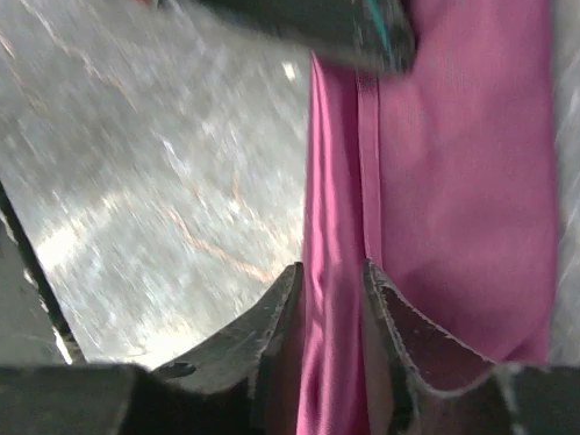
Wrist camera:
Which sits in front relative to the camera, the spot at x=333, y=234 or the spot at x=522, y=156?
spot at x=522, y=156
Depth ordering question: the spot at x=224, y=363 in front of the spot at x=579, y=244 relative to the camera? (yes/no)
yes
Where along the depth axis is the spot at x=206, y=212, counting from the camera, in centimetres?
22
